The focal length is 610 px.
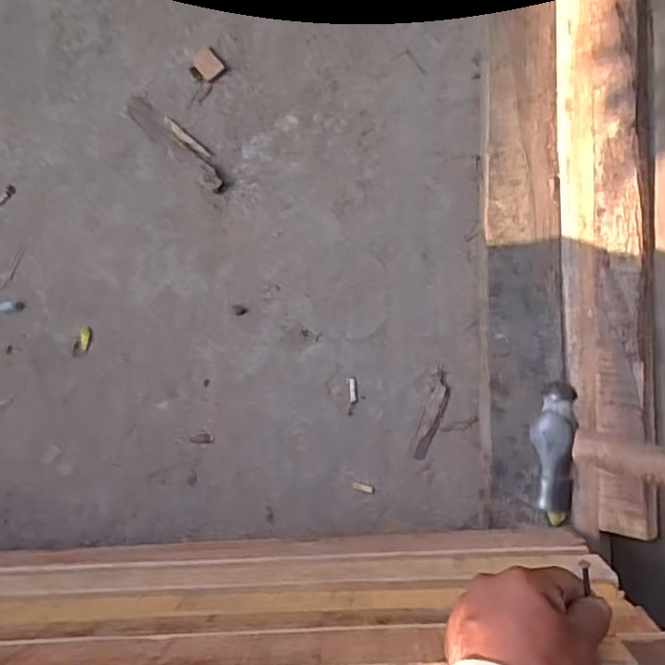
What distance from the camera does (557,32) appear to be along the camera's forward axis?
3.021ft

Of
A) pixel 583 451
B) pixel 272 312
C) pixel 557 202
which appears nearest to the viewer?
pixel 583 451

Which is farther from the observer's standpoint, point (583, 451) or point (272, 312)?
point (272, 312)

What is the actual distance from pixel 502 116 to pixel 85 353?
2.569ft

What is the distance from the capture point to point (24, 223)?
107.6 cm

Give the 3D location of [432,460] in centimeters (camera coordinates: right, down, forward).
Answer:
(15.8, 20.2, 95.6)

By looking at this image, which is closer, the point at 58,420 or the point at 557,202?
the point at 557,202

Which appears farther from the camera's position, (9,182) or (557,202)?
(9,182)

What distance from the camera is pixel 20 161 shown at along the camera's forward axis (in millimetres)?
1076

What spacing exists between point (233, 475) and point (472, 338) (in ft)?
1.46

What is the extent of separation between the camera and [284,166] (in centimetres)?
103.4

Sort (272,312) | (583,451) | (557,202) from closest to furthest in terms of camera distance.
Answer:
(583,451), (557,202), (272,312)

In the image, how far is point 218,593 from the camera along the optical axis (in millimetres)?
685

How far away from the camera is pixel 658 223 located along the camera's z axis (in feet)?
2.70

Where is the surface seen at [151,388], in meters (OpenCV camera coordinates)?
(-0.308, 0.096, 1.033)

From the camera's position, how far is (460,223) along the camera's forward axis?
976 millimetres

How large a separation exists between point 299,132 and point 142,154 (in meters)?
0.28

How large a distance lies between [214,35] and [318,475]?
77.1 centimetres

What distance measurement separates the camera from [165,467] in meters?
1.00

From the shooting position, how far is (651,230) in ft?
2.73

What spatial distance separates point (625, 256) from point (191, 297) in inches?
26.47

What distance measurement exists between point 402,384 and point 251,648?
588 mm

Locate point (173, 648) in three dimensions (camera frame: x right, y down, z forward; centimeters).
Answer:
(-11.8, 23.4, 44.7)
